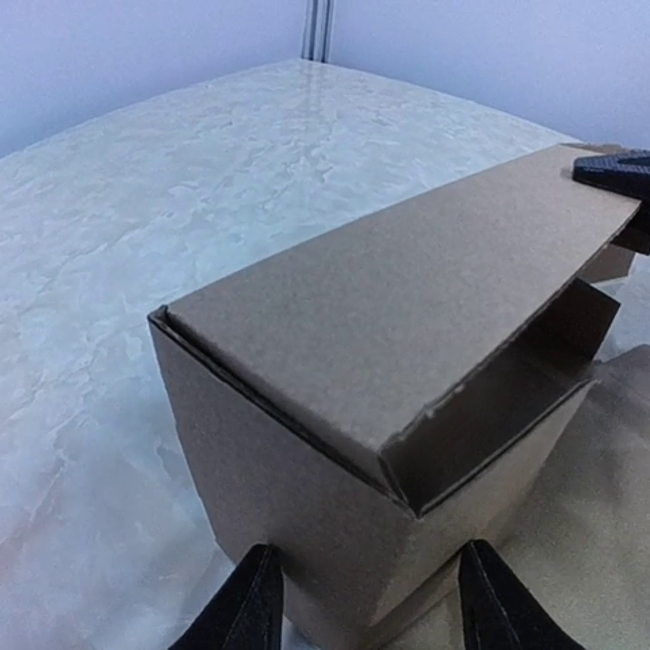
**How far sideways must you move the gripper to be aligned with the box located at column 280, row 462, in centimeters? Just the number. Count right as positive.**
-1.4

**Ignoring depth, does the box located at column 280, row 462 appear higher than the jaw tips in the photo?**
yes

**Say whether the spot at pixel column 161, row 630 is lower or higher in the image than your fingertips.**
lower

